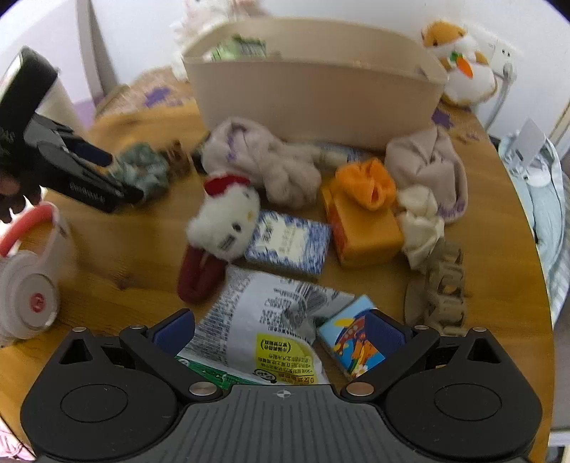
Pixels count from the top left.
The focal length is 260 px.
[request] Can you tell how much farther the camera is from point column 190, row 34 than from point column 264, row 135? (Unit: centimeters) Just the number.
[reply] 8.3
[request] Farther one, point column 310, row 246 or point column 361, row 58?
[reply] point column 361, row 58
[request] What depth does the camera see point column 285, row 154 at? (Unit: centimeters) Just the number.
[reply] 22.6
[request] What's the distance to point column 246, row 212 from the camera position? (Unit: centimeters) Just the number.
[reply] 20.5
